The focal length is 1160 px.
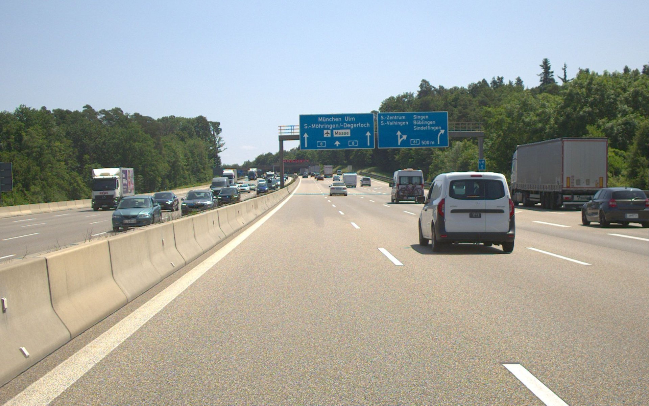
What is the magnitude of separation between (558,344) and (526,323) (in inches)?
67.2

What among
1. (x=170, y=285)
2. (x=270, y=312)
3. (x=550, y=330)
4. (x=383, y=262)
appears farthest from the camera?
(x=383, y=262)

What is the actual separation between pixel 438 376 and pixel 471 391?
0.58 m

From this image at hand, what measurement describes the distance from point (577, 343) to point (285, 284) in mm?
7075

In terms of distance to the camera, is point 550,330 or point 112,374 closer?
point 112,374

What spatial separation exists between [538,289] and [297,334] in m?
6.10

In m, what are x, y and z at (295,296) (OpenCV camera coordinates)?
(-0.37, 1.32, 15.68)

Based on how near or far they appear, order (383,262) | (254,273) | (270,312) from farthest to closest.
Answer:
(383,262) → (254,273) → (270,312)

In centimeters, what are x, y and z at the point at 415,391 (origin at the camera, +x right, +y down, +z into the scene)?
(69, 141, 856)

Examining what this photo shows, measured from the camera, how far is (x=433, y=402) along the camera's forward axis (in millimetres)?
8205

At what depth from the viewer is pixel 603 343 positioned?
11221 millimetres

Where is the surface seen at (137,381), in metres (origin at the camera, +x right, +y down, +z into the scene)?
(-1.43, 1.40, 8.96)

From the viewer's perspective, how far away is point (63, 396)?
8381mm

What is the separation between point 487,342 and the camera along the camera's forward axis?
36.9 ft

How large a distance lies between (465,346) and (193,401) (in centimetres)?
359

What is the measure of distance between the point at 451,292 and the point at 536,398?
8162mm

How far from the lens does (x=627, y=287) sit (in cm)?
1729

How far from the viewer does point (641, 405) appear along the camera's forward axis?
803 centimetres

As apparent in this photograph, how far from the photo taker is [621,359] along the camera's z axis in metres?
10.2

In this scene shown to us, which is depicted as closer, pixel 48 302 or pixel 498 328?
pixel 48 302

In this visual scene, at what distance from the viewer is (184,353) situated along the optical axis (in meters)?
10.4

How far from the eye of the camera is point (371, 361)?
33.1 feet
